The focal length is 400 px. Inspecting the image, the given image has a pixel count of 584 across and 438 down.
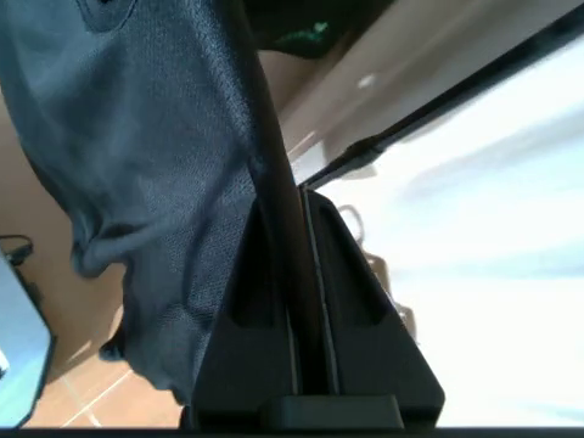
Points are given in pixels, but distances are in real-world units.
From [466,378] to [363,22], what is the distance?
95.6 centimetres

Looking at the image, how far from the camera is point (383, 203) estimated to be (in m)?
0.977

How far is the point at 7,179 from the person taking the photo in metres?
0.987

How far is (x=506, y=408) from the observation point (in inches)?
41.19

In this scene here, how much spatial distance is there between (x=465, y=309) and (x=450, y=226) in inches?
9.89

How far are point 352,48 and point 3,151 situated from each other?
3.107 feet

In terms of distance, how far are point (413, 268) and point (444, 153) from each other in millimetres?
315

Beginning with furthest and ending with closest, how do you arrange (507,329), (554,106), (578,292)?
(507,329), (578,292), (554,106)

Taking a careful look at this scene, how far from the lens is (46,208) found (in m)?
1.014

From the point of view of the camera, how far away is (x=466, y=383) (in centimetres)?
111.7

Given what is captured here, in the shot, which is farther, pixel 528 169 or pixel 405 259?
pixel 405 259

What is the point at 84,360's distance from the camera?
982mm

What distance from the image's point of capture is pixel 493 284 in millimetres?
831

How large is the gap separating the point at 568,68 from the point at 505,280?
0.421 m

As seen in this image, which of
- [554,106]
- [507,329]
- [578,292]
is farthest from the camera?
[507,329]

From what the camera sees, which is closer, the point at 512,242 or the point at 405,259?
the point at 512,242

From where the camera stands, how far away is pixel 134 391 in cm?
102.3

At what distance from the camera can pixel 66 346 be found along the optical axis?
0.966 meters

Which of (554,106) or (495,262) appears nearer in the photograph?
(554,106)

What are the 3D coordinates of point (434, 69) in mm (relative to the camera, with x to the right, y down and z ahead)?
(238, -251, 675)

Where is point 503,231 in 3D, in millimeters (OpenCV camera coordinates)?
(384, 23, 745)

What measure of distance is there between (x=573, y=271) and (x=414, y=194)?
318 millimetres

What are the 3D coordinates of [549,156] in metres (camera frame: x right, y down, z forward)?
(0.384, -0.094, 0.615)
